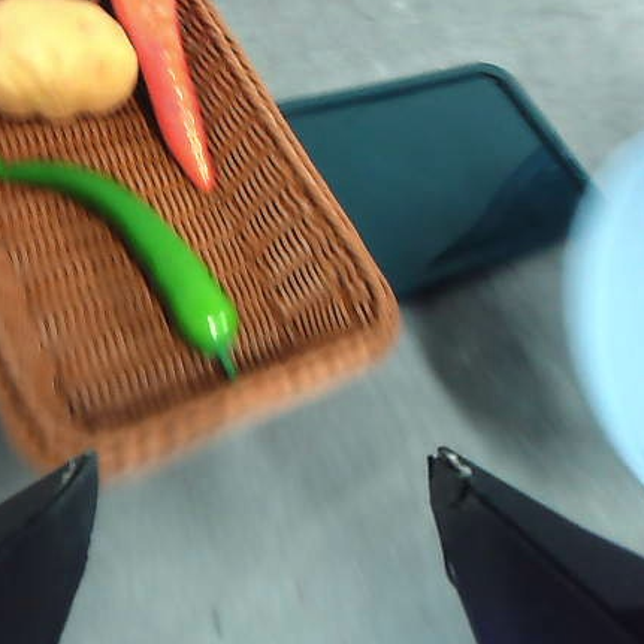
Query: Between the carrot @ (162, 66) and the potato @ (50, 54), which would max() with key set to pixel x return, the potato @ (50, 54) or the carrot @ (162, 66)?
Result: The carrot
Query: Seen from the camera, in which direction would pushing the potato @ (50, 54) sideways first bring it nearer to the carrot @ (162, 66): left or right?
Result: Right
